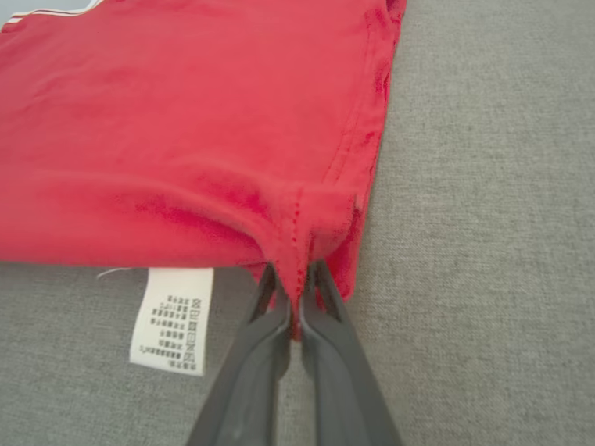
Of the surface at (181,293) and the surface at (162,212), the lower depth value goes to the surface at (181,293).
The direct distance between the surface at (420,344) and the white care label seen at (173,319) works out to 8 cm.
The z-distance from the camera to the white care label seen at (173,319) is 12 cm.
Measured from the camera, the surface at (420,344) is 13 cm away.
